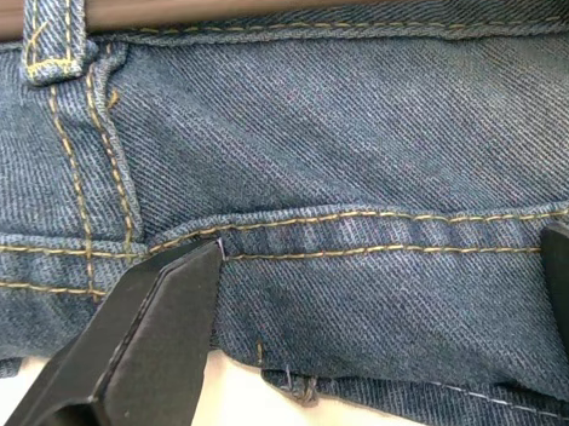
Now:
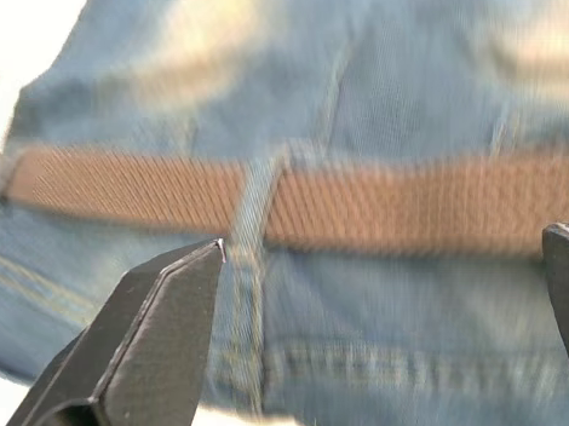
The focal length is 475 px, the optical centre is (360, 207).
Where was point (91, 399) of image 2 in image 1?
on the gripper
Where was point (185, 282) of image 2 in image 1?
on the gripper
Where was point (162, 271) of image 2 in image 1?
on the gripper
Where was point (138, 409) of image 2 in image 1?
on the gripper
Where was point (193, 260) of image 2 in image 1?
on the gripper
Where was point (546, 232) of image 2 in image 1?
on the gripper
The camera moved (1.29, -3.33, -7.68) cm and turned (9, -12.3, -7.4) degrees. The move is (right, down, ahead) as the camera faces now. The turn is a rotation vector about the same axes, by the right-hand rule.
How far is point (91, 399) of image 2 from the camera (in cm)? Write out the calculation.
Match in image 1: it moves with the camera, so can't triangulate
Depth ~ 5.5 cm
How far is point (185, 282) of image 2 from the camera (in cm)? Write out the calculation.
Match in image 1: it moves with the camera, so can't triangulate
Depth ~ 8.0 cm
